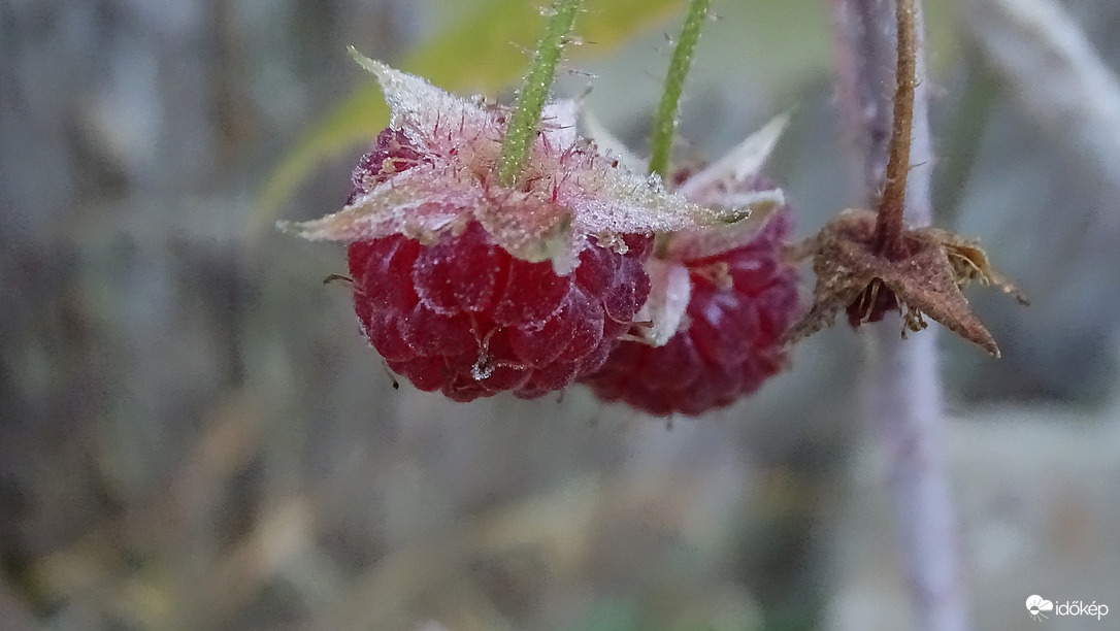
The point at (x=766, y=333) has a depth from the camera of 3 inches.
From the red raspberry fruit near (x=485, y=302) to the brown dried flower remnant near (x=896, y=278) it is 1 inch.
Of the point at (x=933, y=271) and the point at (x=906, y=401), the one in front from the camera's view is the point at (x=933, y=271).
